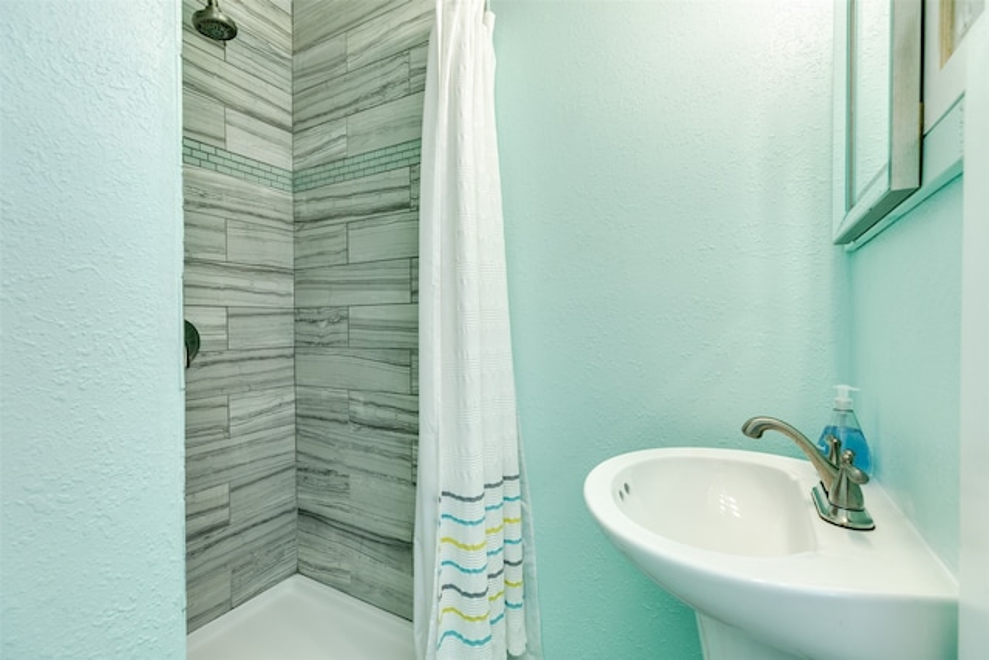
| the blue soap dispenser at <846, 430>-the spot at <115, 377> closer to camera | the spot at <115, 377> |
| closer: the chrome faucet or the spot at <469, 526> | the chrome faucet |
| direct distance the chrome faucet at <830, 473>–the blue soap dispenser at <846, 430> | 10 centimetres |
